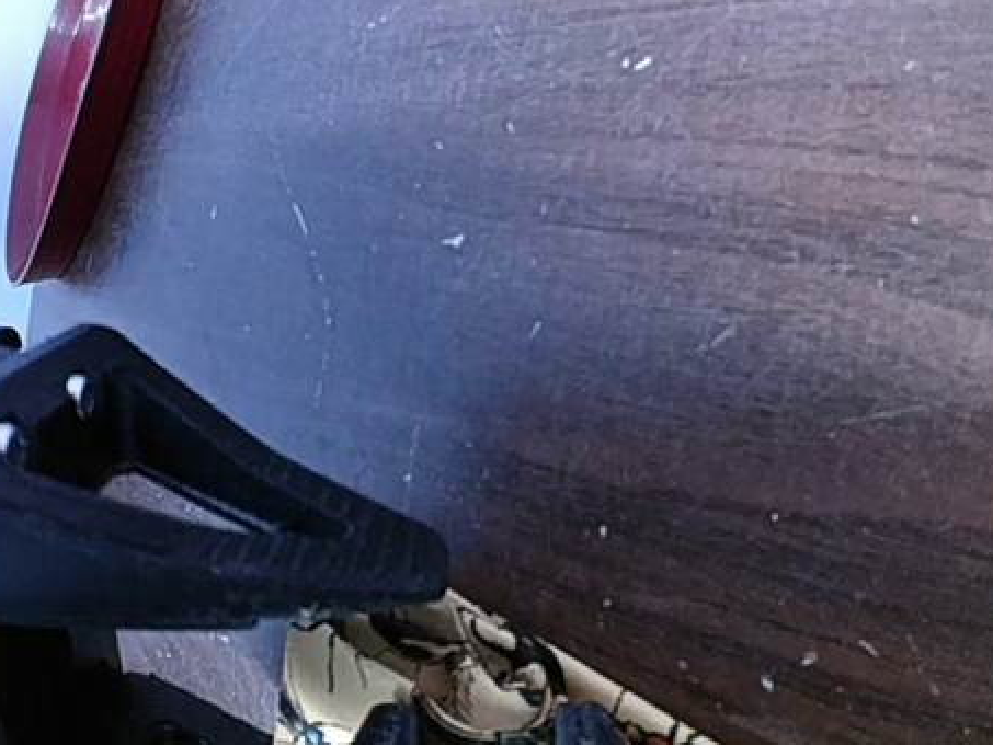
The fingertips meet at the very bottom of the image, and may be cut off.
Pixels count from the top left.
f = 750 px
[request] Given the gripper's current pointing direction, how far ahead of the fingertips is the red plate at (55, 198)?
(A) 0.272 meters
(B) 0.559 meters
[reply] (A)
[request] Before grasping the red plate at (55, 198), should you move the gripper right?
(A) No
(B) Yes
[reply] (A)
